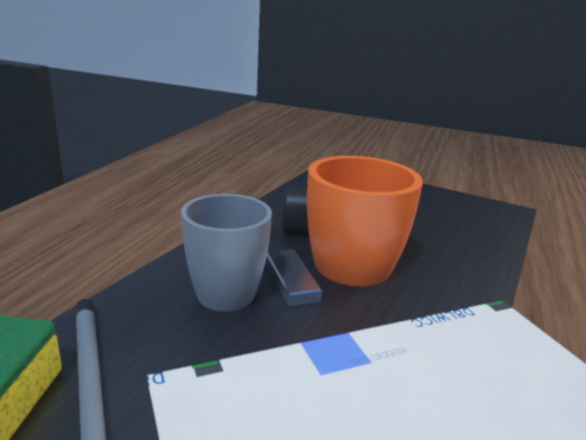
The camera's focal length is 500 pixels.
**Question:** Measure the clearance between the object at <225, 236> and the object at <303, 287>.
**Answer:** 0.5 inches.

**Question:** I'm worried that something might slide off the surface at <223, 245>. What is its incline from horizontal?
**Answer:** 88°.

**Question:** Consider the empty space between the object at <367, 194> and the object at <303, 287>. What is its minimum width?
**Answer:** 0.3 inches.

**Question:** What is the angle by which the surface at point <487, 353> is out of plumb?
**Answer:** 90°.

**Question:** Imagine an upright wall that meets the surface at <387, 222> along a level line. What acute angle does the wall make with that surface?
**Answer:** 3°.

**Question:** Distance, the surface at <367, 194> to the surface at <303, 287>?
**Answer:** 2.5 inches.

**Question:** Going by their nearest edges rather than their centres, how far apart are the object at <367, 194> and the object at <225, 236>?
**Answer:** 1.2 inches.

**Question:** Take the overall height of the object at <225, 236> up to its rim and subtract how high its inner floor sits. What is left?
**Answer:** 1.8 inches.

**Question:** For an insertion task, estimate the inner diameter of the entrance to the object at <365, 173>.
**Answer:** 2.4 inches.

